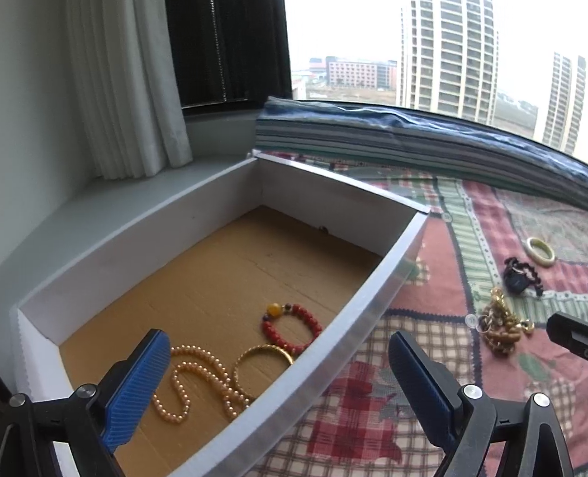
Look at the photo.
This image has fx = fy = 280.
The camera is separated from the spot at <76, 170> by 70.7 cm.
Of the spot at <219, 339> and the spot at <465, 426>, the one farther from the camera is the spot at <219, 339>.
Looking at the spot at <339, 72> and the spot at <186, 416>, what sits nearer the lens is the spot at <186, 416>.
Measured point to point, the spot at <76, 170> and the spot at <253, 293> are 81.5 cm apart.
